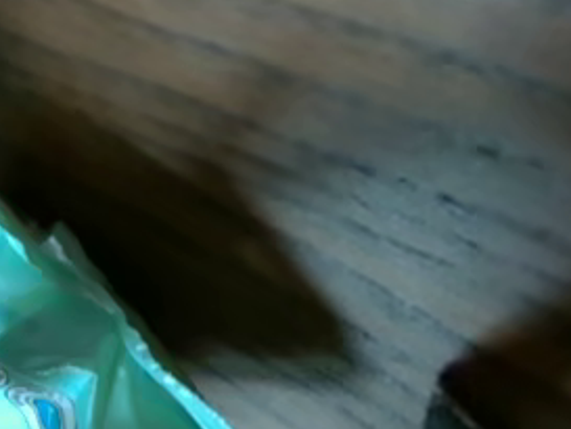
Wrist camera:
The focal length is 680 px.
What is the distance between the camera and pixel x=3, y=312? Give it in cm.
~9.1 cm
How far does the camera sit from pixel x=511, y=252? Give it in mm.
~81 mm
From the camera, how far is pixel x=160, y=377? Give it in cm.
~10.1 cm
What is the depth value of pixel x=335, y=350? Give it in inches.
~4.0 in
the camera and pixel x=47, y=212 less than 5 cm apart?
No
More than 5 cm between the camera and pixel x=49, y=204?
Yes
